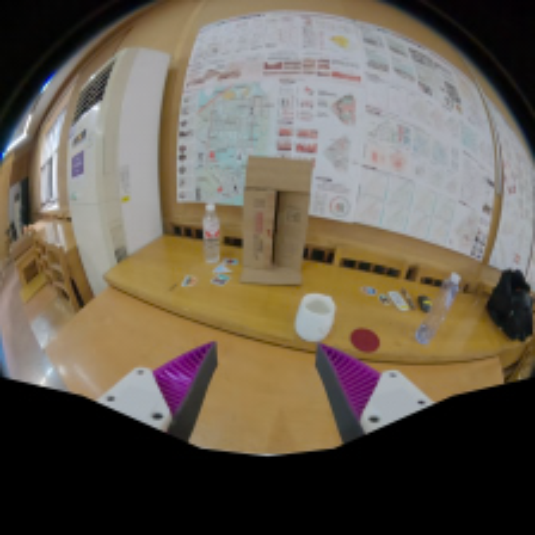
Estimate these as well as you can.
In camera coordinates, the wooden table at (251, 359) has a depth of 0.493 meters.
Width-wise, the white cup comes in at 0.090 meters.
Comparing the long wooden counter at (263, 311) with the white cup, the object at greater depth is the long wooden counter.
